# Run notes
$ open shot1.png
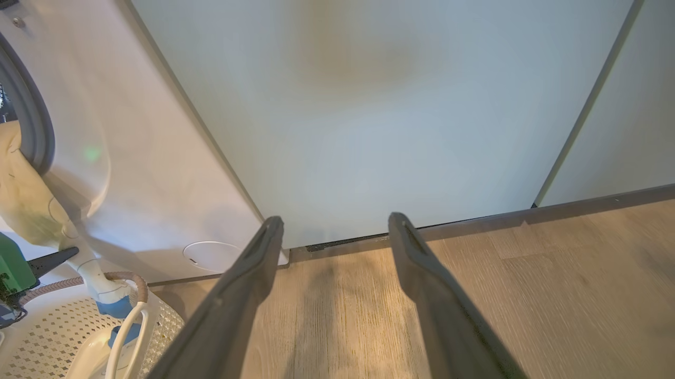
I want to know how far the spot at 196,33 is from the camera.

Approx. 20 centimetres.

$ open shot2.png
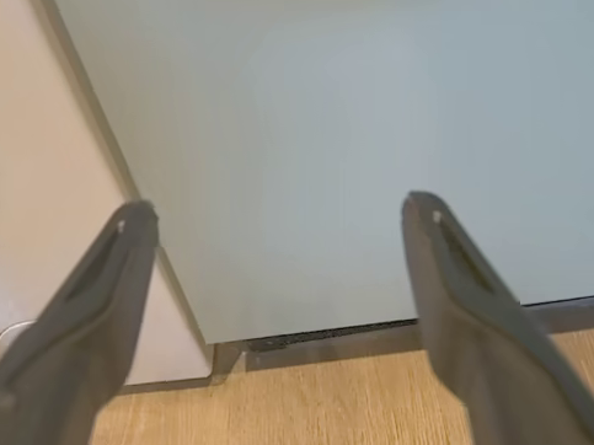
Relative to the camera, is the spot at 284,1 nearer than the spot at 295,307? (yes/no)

Yes.

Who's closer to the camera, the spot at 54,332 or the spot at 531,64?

The spot at 54,332.

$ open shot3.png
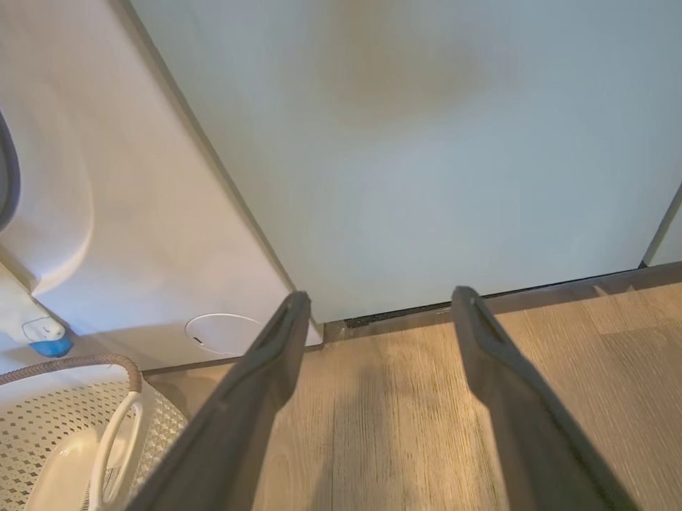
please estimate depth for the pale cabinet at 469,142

Approx. 27 centimetres.

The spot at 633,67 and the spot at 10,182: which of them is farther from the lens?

The spot at 10,182.

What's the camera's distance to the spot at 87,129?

Approx. 27 centimetres.

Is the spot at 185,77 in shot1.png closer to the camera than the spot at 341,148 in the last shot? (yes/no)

Yes.

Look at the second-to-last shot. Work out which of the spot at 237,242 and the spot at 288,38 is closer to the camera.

The spot at 288,38.

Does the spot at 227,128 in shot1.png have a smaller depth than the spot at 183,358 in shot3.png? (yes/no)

Yes.

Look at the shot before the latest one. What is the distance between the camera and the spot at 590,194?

Approx. 39 centimetres.

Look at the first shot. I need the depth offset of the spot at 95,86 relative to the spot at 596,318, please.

Approx. -14 centimetres.

